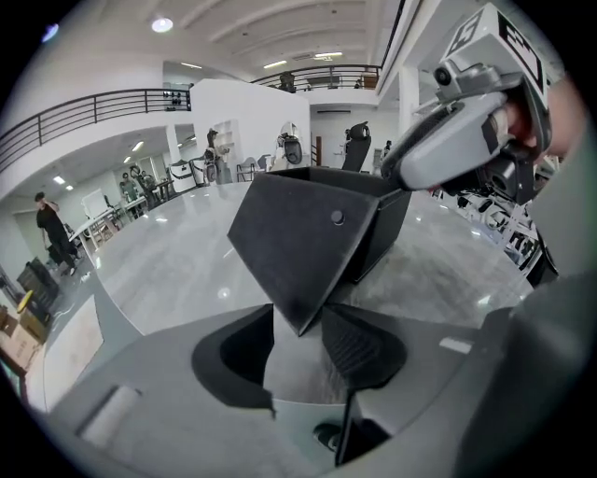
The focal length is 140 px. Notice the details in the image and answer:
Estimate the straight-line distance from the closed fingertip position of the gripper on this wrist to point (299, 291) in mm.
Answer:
11

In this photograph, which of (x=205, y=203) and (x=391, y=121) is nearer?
(x=205, y=203)

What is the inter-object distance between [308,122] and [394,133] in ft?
11.279

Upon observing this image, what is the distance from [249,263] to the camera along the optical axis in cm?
17.8

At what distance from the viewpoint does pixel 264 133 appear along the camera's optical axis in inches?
125.25

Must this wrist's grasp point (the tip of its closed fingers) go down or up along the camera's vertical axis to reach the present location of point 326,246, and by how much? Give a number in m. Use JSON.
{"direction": "up", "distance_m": 0.045}

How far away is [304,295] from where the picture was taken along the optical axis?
11.5 centimetres

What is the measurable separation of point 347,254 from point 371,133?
591.7cm

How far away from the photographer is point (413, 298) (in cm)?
12.2

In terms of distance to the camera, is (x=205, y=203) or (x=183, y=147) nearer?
(x=205, y=203)

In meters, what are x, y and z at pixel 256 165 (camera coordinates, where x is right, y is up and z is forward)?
(-1.108, 1.952, 3.617)

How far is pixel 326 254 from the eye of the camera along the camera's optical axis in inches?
4.45

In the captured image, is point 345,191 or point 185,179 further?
point 185,179

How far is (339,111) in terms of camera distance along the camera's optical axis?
3857mm

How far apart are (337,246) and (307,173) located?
23.6 centimetres

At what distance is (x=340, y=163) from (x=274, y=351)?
5766mm

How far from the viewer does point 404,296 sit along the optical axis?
12.6 cm

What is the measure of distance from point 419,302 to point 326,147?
18.647 feet

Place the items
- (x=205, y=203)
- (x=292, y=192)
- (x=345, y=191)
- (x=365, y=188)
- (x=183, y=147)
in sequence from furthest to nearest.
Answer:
(x=183, y=147)
(x=205, y=203)
(x=365, y=188)
(x=292, y=192)
(x=345, y=191)

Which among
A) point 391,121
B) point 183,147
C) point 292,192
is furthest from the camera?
point 183,147

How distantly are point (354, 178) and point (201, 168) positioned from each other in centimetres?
512.9

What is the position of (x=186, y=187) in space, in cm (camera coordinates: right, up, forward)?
(-324.2, 142.3, 338.7)

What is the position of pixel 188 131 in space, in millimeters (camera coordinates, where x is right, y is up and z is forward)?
(-4318, 4191, 4018)

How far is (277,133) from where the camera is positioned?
3.125 metres

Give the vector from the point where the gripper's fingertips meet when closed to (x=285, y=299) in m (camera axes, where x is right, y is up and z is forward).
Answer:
(-0.018, -0.007, 0.016)

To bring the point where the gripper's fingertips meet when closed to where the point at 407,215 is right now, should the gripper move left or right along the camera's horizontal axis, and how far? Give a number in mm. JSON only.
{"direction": "right", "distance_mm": 271}

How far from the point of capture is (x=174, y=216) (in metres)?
0.367
